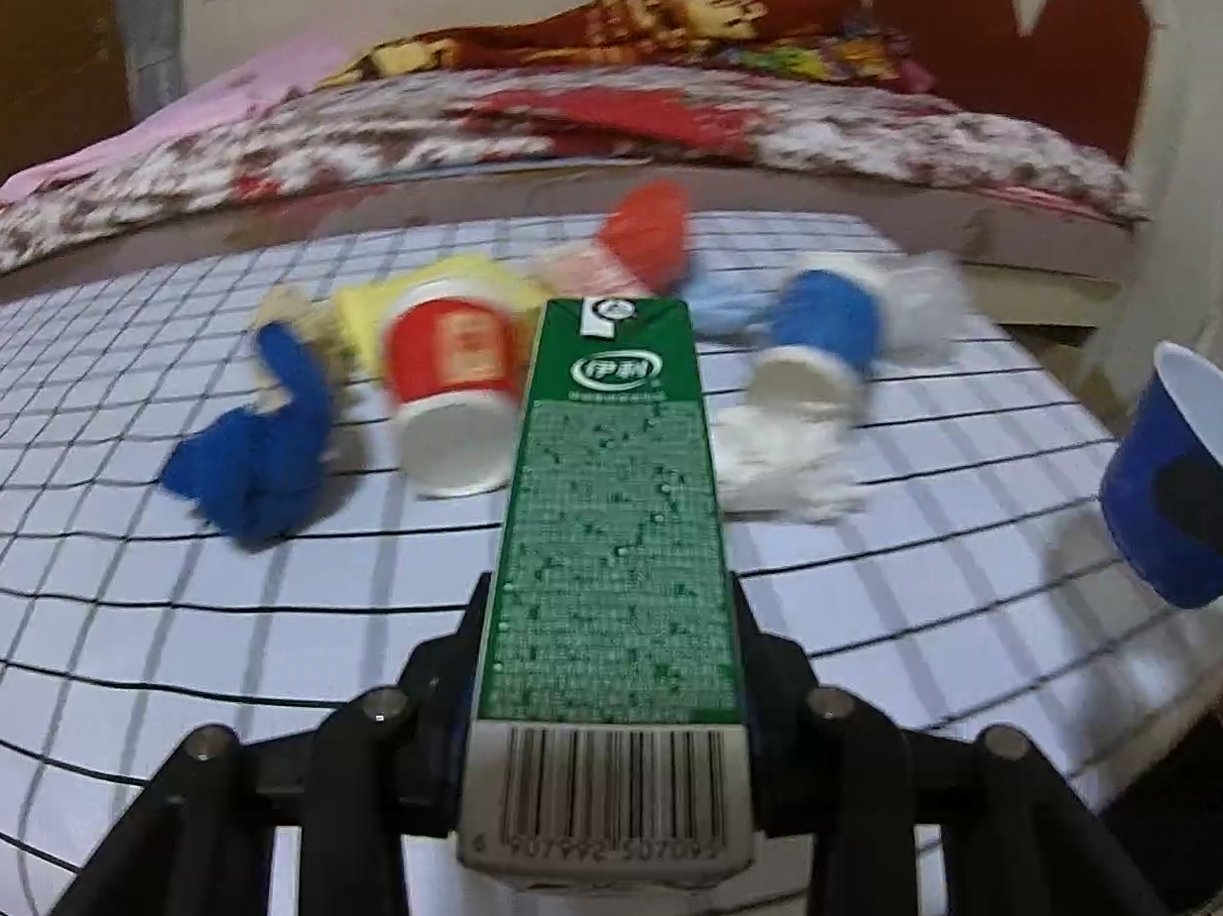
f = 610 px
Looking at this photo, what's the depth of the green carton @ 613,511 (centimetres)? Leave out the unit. 10.3
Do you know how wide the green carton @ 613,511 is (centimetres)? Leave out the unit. 3.7
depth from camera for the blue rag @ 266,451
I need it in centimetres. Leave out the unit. 20.9
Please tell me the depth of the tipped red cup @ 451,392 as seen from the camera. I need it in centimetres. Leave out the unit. 22.3
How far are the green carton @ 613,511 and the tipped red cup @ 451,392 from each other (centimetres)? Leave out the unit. 13.7
